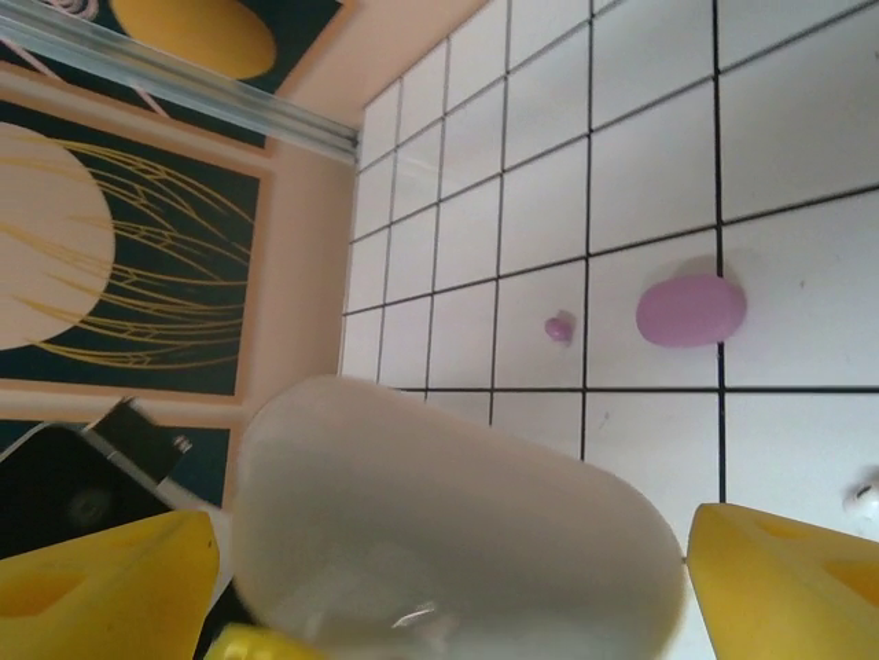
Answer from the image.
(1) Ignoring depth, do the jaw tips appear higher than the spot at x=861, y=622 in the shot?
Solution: yes
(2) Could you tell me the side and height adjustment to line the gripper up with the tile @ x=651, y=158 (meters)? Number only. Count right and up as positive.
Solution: 0.144, 0.015
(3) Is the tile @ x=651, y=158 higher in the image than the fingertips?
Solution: yes
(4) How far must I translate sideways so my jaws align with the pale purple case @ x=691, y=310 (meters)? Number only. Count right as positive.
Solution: 0.142
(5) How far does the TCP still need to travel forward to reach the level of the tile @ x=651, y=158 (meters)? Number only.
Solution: 0.322
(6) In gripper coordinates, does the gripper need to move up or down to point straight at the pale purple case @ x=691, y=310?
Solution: down
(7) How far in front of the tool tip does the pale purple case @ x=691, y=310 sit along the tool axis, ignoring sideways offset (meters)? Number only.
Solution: 0.217
